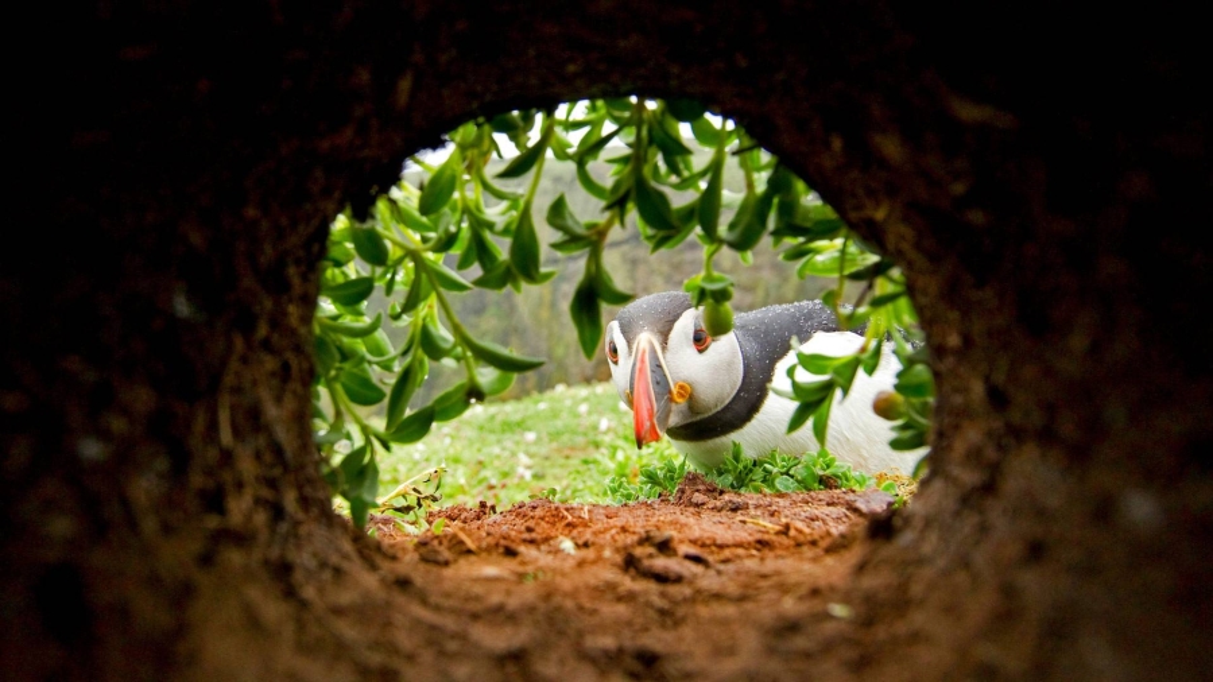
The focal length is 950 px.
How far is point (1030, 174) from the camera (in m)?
0.19
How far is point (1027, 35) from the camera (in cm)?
18.9
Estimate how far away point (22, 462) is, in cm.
17.5
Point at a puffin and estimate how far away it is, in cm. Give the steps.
Pixel: (743, 383)
Opposite edges: (605, 348), (923, 448)
Apparent span = √((923 - 605)² + (448 - 348)²) = 333 px
True span ≈ 16.5 cm
Distance = focal length × true span / apparent span = 950 × 16.5 / 333 = 47.1 cm
